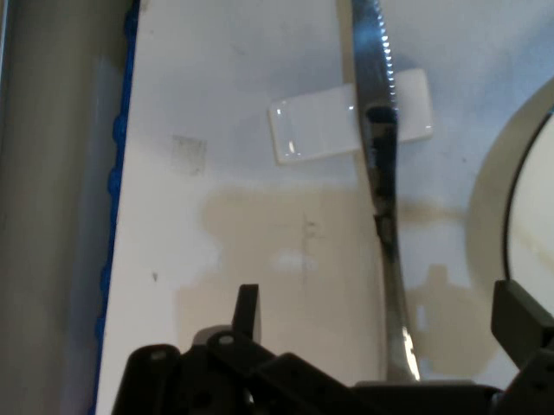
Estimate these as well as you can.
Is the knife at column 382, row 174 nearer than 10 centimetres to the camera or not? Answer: no
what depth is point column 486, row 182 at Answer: 24.8 centimetres
